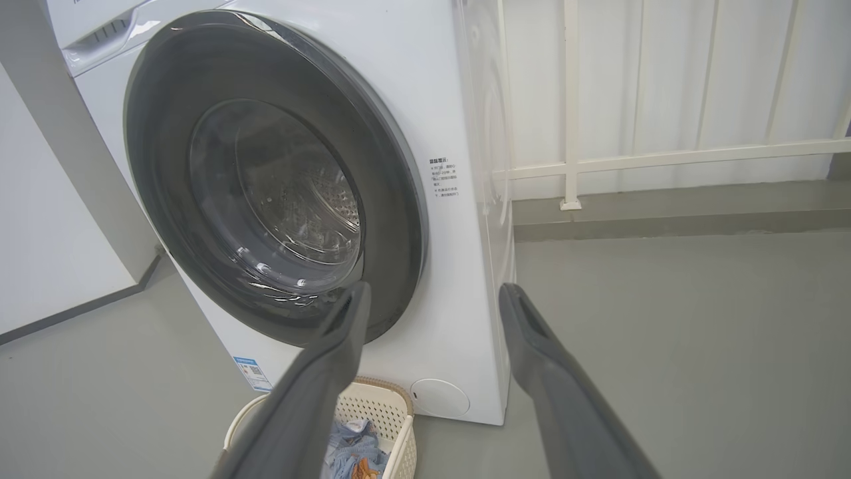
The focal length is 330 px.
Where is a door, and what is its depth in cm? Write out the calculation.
Pixel: (391, 219)
Endpoints: (145, 46), (405, 307)
Span in pixels = sqrt((405 - 145)**2 + (307 - 46)**2) = 368 px
Real span ~ 45.1 cm
Distance from the camera = focal length * real span / span in pixels = 330 * 45.1 / 368 = 40.4 cm
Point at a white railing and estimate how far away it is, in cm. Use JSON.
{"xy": [664, 156], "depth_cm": 108.8}
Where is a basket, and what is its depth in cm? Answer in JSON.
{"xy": [379, 412], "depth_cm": 60.9}
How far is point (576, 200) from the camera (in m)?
1.197
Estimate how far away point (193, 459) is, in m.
0.675
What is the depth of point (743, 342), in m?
0.651
